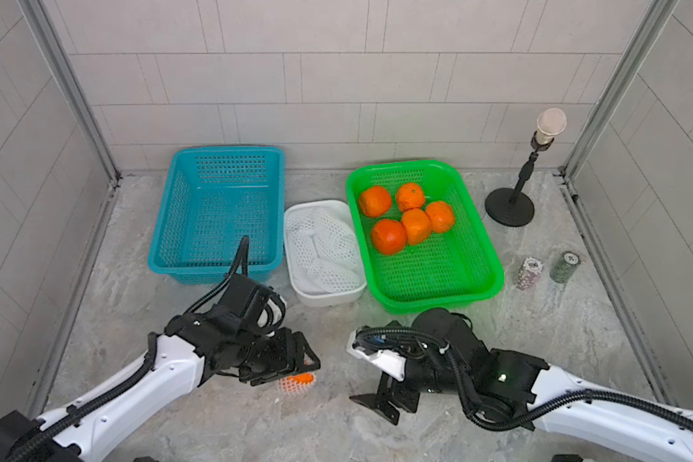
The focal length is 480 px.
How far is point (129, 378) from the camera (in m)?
0.505
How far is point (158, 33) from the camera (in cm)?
97.5
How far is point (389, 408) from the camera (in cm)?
68.7
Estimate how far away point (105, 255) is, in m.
1.058
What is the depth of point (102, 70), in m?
1.044
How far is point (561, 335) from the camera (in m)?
0.945
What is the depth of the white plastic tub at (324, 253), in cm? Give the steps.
Edge pixels: (319, 200), (330, 306)
Physical span ≈ 22.3 cm
Span in the image = √((330 - 319)² + (306 - 200)²) = 107 px
Distance from the camera = focal length × physical span / span in the image = 480 × 22.3 / 107 = 100.0 cm
